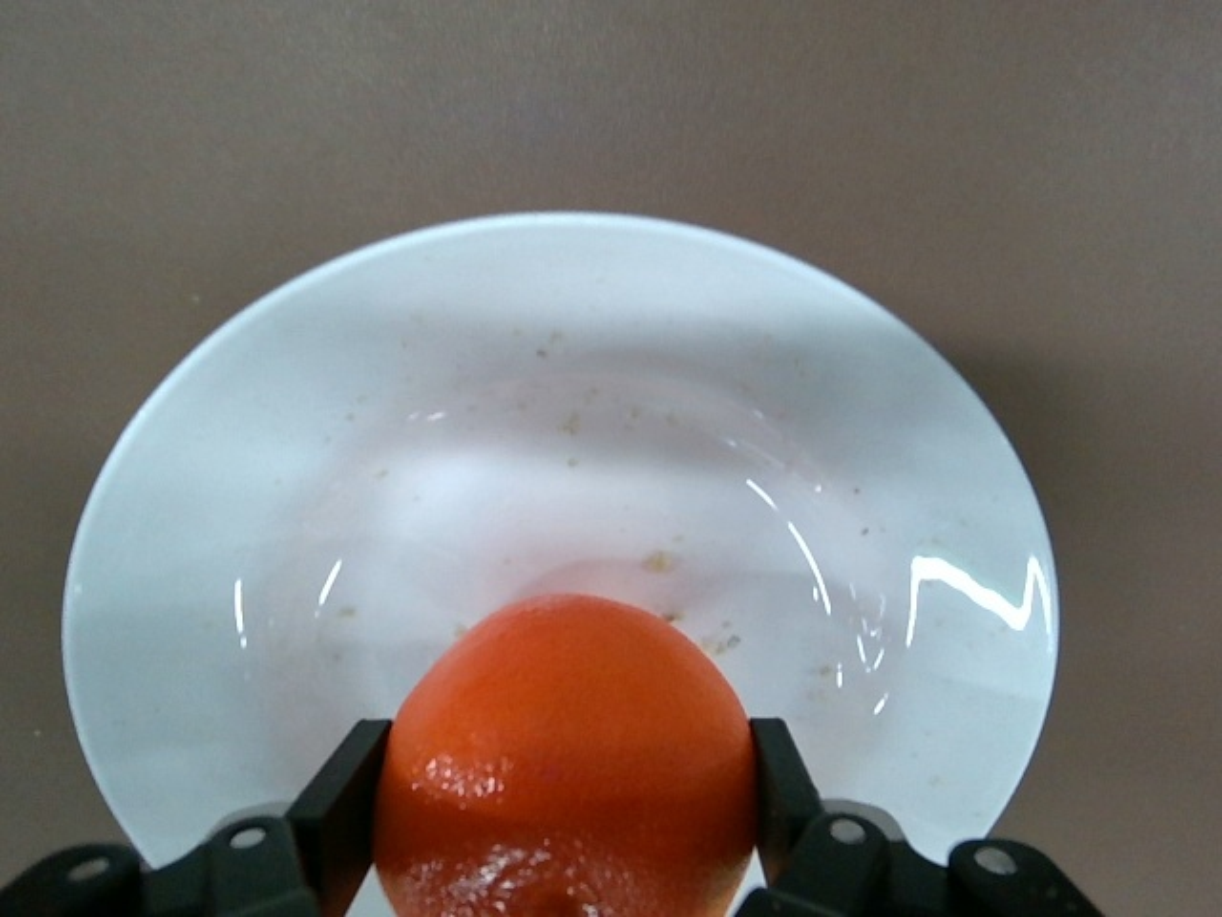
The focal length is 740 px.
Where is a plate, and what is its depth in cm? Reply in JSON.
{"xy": [478, 415], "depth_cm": 17.5}
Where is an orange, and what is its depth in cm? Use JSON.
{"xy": [569, 765], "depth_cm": 11.6}
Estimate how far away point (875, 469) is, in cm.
17.3
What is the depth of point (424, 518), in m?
0.181
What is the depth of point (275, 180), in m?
0.158
